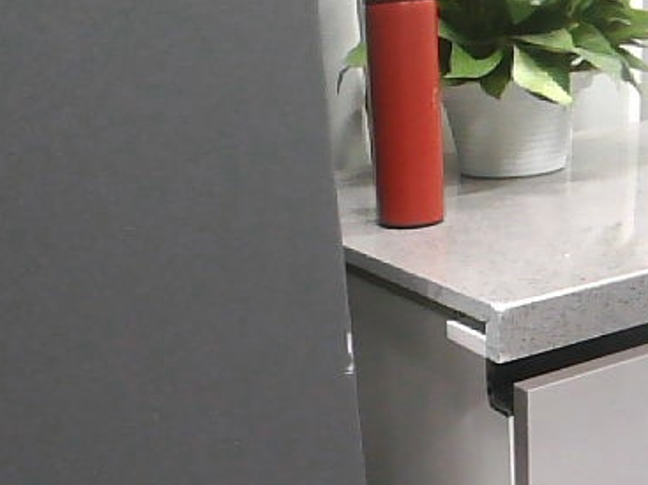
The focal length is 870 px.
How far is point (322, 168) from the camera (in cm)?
50.1
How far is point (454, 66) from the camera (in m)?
0.939
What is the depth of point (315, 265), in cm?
51.3
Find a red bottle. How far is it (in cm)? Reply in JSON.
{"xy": [403, 67], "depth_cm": 86.9}
